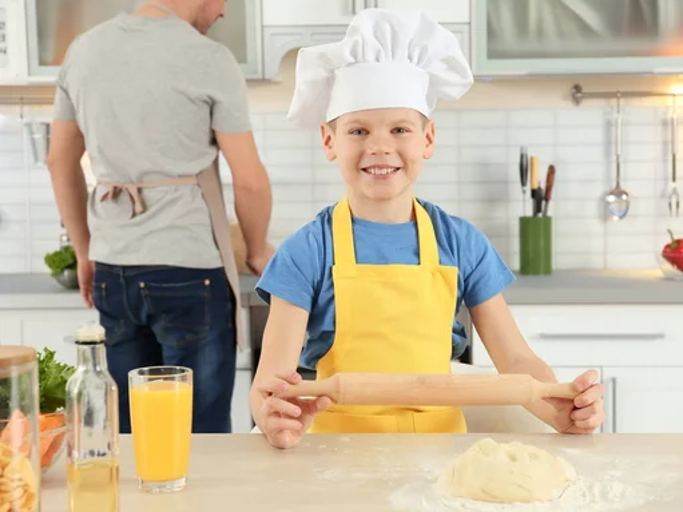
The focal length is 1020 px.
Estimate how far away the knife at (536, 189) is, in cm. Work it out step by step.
Edges: (534, 155), (537, 216)
True size parallel to the image plane: about 17.5 cm
Apparent size = sqrt((537 - 534)^2 + (216 - 155)^2) = 61 px
Depth = focal length * true size / apparent size = 1020 * 17.5 / 61 = 292.6 cm
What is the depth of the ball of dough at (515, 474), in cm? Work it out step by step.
Edges: (449, 464), (574, 479)
True size parallel to the image plane: about 12.8 cm
Apparent size = sqrt((574 - 449)^2 + (479 - 464)^2) = 126 px
Depth = focal length * true size / apparent size = 1020 * 12.8 / 126 = 103.6 cm
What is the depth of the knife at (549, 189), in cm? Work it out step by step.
Edges: (552, 164), (545, 215)
True size parallel to the image plane: about 15.0 cm
Apparent size = sqrt((552 - 545)^2 + (215 - 164)^2) = 51 px
Depth = focal length * true size / apparent size = 1020 * 15.0 / 51 = 300.0 cm
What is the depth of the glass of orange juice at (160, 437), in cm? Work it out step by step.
Edges: (160, 366), (160, 492)
True size parallel to the image plane: about 13.1 cm
Apparent size = 492 - 366 = 126 px
Depth = focal length * true size / apparent size = 1020 * 13.1 / 126 = 106.0 cm
